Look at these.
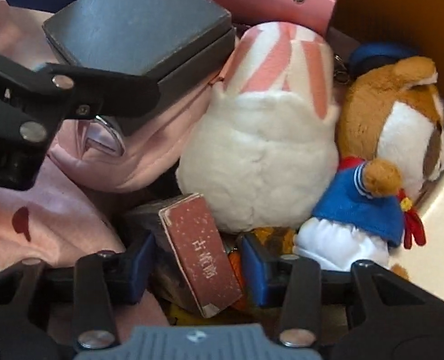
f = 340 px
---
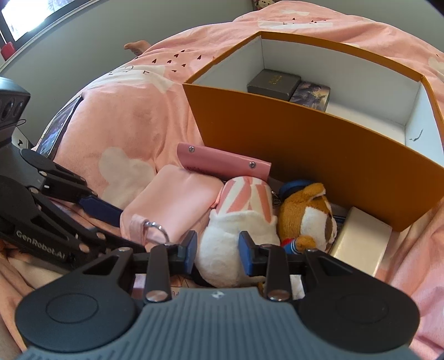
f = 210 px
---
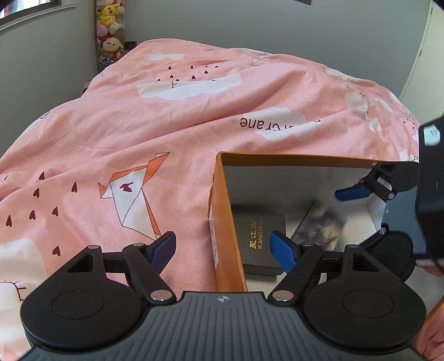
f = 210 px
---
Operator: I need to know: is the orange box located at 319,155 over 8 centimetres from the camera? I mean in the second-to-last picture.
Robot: Yes
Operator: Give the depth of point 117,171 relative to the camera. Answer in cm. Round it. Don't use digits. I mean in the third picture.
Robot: Twenty-six centimetres
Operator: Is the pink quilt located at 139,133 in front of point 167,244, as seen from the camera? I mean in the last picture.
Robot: No
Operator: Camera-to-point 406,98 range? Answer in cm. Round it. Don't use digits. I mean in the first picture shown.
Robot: Twelve centimetres
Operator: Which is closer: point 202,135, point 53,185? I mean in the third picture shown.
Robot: Point 53,185
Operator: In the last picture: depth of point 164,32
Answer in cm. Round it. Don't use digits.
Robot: One hundred forty centimetres
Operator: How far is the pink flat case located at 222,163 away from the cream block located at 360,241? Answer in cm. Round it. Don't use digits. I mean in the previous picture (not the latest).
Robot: Seventeen centimetres
